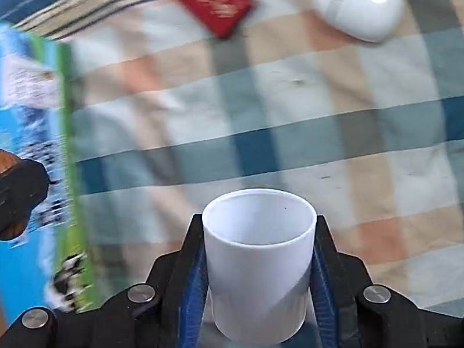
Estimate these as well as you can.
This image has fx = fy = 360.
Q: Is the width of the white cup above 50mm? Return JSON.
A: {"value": false}
